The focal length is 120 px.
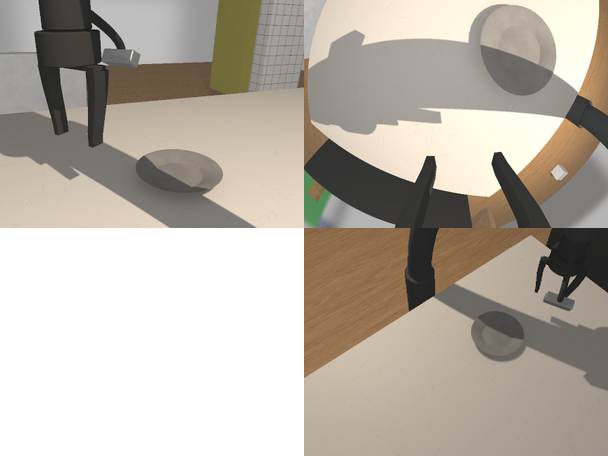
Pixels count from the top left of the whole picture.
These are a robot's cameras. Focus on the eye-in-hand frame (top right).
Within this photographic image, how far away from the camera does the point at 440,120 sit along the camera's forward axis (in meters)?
0.20

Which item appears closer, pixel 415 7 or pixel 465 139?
pixel 415 7

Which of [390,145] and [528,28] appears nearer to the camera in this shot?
[528,28]

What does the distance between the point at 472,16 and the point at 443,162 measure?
0.27 meters

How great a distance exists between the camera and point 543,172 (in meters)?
1.46

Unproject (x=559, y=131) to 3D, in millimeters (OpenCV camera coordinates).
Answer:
(1273, 208, 1084)

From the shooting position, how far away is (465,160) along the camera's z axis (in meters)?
0.24

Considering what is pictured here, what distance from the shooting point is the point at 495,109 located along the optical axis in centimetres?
19.4

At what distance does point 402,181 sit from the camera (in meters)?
0.37

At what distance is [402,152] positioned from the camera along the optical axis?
220mm

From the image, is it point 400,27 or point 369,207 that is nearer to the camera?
point 400,27

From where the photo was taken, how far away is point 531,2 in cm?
11.2

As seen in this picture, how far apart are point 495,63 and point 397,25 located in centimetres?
15.2

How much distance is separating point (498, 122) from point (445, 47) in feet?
0.49

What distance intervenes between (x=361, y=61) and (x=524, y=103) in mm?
289

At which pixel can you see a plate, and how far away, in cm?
(517,50), 14.9 cm

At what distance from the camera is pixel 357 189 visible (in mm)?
241

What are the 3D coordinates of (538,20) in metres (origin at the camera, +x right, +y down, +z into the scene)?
(0.130, -0.148, 0.116)
